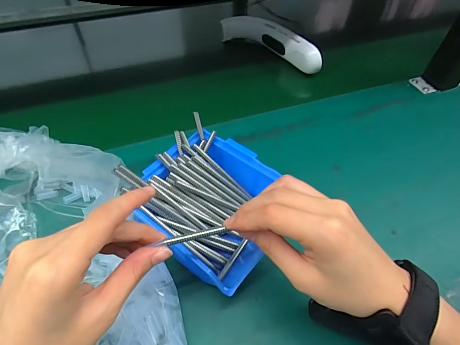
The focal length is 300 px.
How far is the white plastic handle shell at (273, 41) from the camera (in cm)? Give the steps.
Edge pixels: (220, 21), (322, 60)
Real span ≈ 19.7 cm
Span in the image = √((322 − 220)² + (60 − 21)²) = 109 px
Distance from the camera = focal length × real span / span in the image = 300 × 19.7 / 109 = 54.2 cm
